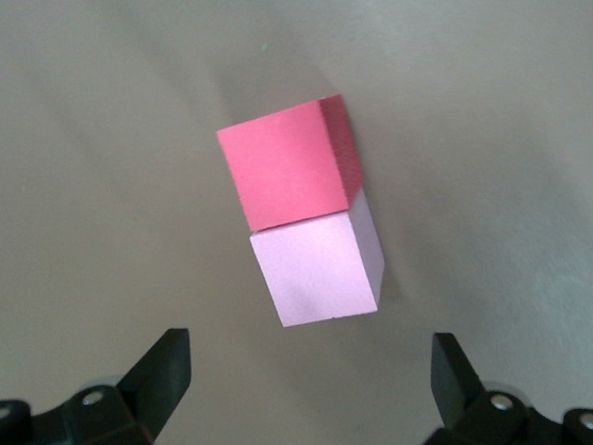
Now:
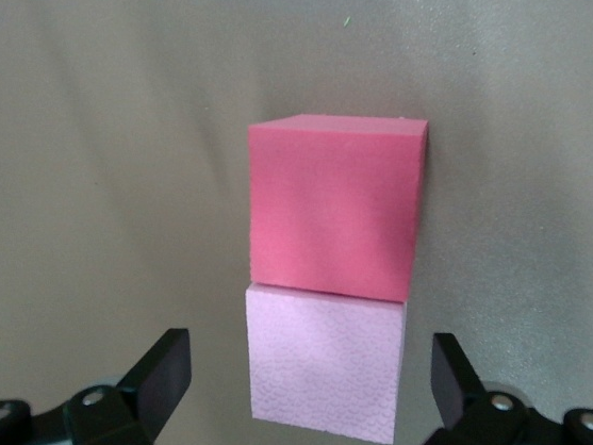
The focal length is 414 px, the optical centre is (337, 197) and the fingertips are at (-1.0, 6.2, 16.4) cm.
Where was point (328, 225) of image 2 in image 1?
[284, 175]
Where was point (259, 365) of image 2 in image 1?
[275, 286]
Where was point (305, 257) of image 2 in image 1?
[278, 202]
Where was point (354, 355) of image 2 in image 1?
[330, 255]
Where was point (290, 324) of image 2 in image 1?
[283, 249]
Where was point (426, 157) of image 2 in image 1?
[348, 118]
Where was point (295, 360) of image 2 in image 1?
[296, 273]
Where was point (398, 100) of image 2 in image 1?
[316, 87]
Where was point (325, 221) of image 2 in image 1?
[281, 174]
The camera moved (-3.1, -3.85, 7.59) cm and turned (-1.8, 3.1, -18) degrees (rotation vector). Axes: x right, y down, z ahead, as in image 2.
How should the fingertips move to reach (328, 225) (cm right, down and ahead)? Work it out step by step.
In image 1: (284, 175)
Lens distortion: small
Without the rotation = (284, 175) rotated by (1.8, -3.1, 18) degrees = (273, 143)
Parallax in y = 143 - 225 = -82 px
Pixels from centre = 143 - 197 = -54 px
Depth = (focal length * move down - pixels from centre * move ahead) / parallax = (414 * (-3.85) - (-54) * 7.59) / (-82) = (-1593.9 - (-409.86)) / (-82) = -1184.04 / (-82) = 14.4 cm
Right of the camera = (x - centre x) * depth / focal length = (328 - 337) * 14.4 / 414 = -0.3 cm
Down from the camera = (y - centre y) * depth / focal length = (225 - 197) * 14.4 / 414 = 1.0 cm
Offset = (right, down, depth) - fingertips = (-0.3, 1.0, 14.4) - (-1.0, 6.2, 16.4) = (0.7, -5.2, -2.0) cm
Between the fingers? no
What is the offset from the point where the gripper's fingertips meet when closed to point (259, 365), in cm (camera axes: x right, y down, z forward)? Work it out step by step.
In image 1: (275, 286)
Lens distortion: small
Without the rotation = (275, 286) rotated by (1.8, -3.1, 18) degrees = (230, 247)
Parallax in y = 247 - 365 = -118 px
Pixels from centre = 247 - 197 = 50 px
Depth = (focal length * move down - pixels from centre * move ahead) / parallax = (414 * (-3.85) - 50 * 7.59) / (-118) = (-1593.9 - 379.5) / (-118) = -1973.4 / (-118) = 16.7 cm
Right of the camera = (x - centre x) * depth / focal length = (259 - 337) * 16.7 / 414 = -3.1 cm
Down from the camera = (y - centre y) * depth / focal length = (365 - 197) * 16.7 / 414 = 6.8 cm
Offset = (right, down, depth) - fingertips = (-3.1, 6.8, 16.7) - (-1.0, 6.2, 16.4) = (-2.1, 0.6, 0.3) cm
Between the fingers? maybe
